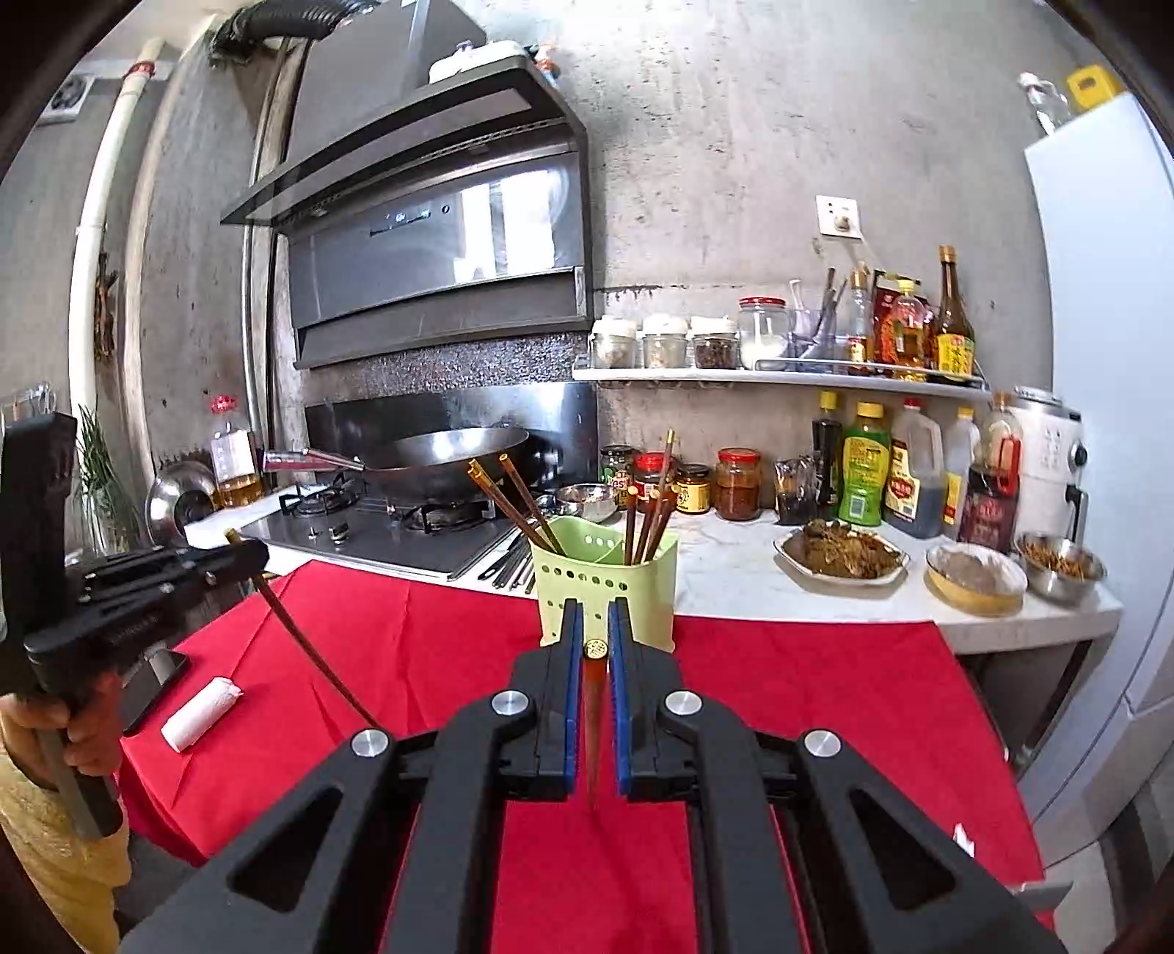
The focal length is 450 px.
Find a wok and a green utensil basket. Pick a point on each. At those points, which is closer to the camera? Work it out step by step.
Wok: at (425, 468), depth: about 70.1 cm
Green utensil basket: at (593, 574), depth: about 42.3 cm
Comparison: 42.3 < 70.1
Answer: green utensil basket
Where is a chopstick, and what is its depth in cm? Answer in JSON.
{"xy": [478, 475], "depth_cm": 39.6}
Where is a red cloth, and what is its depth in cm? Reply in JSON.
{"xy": [593, 875], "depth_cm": 23.0}
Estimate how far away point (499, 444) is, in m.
0.96
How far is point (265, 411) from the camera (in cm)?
121.8
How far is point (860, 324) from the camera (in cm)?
66.9
